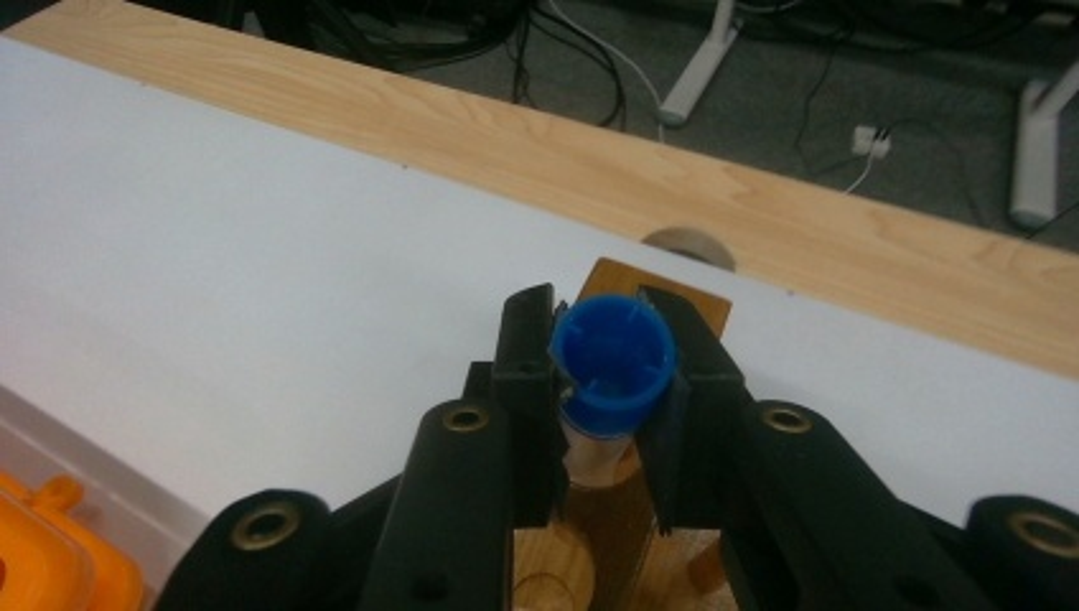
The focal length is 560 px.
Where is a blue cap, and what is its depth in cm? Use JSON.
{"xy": [612, 339], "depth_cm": 9.0}
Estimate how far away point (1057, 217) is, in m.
1.115
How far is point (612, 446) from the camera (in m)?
0.086
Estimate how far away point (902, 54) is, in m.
1.449
